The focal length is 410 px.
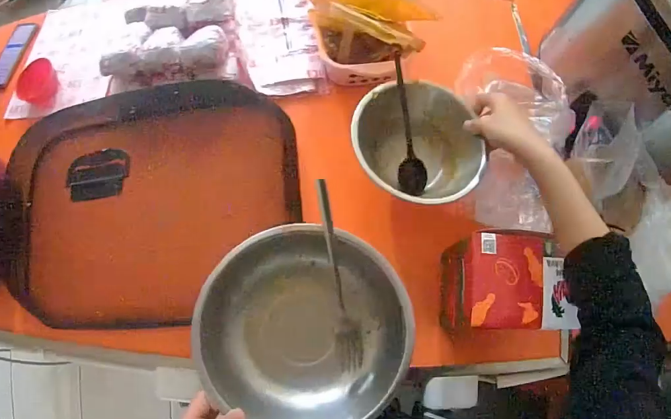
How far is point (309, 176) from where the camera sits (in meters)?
0.595

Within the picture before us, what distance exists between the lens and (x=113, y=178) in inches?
16.43

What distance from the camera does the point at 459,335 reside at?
0.500 m

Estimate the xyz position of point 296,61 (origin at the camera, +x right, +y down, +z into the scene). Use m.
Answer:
(-0.061, -0.236, 0.616)

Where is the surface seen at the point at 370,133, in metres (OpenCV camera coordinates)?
(0.045, -0.099, 0.523)

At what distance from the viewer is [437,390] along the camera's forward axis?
50.3 cm

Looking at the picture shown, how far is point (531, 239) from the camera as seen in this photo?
1.482 feet

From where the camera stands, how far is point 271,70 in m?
0.607

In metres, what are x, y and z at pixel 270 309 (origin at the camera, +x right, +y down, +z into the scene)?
(-0.066, 0.102, 0.404)

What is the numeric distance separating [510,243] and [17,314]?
69.2cm

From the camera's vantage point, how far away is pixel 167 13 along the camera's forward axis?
0.539 meters

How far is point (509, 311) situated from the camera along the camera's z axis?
42.5cm

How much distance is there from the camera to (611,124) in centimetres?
45.2

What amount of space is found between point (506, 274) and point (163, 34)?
1.879ft
